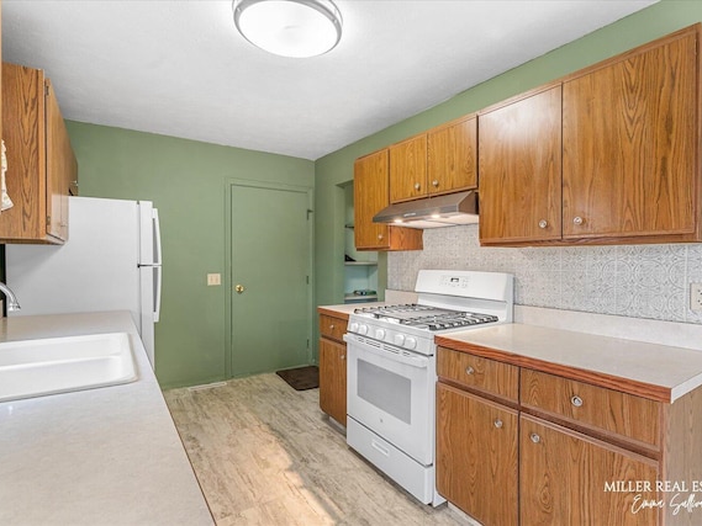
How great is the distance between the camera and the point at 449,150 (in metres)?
2.34

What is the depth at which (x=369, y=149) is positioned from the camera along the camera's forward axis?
362 cm

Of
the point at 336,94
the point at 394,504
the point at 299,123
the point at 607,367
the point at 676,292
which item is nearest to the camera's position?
the point at 607,367

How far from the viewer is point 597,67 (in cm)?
162

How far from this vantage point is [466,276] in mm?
2528

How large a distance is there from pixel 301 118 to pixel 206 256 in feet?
5.51

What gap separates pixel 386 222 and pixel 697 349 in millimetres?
1779

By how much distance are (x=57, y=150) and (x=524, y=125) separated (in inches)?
93.9

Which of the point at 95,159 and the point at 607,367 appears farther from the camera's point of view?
the point at 95,159

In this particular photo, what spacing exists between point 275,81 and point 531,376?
7.41 feet

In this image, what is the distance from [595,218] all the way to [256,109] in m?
2.45

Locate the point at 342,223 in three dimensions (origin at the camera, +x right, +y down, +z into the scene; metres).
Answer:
(-0.09, -0.42, 4.16)

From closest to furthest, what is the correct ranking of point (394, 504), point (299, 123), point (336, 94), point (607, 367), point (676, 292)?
point (607, 367), point (676, 292), point (394, 504), point (336, 94), point (299, 123)

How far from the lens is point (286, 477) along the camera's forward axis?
2310 mm

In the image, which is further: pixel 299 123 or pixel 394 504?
pixel 299 123

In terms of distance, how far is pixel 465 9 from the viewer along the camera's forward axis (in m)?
1.77

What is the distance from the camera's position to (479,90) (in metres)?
2.52

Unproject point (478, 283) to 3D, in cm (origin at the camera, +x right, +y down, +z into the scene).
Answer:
(80, 13, 244)

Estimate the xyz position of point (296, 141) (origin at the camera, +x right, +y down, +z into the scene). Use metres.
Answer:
(-0.52, -1.18, 3.81)

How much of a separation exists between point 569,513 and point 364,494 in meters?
1.08

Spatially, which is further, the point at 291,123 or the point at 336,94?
the point at 291,123

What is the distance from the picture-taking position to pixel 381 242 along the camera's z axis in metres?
2.93

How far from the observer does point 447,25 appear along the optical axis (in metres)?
1.89
